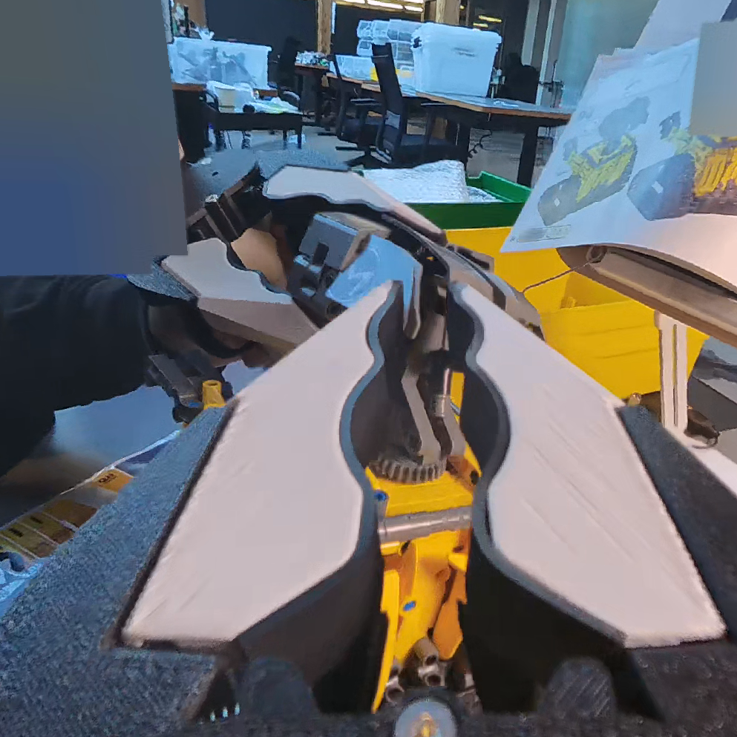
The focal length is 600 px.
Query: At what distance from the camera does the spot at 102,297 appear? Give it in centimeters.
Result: 35 centimeters
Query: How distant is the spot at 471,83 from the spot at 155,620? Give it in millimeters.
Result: 4683 millimeters
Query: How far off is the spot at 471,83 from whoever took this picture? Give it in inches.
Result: 165 inches
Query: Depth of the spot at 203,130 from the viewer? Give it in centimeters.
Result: 294 centimeters
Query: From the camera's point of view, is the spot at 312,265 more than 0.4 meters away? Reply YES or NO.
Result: NO
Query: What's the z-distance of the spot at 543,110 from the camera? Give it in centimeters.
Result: 328 centimeters
